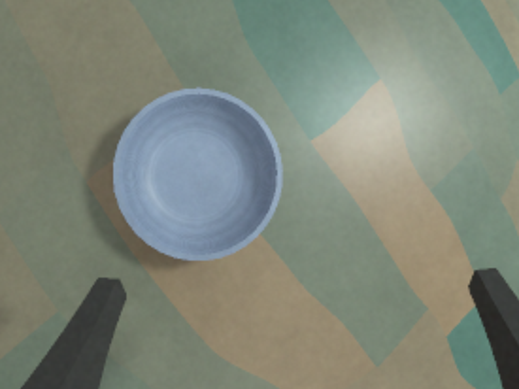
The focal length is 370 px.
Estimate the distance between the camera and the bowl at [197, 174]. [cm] 18.7 cm
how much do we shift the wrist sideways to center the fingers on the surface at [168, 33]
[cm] 7.0 cm to the left
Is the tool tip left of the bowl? no
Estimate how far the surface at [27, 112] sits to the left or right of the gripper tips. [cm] 14.0 cm to the left
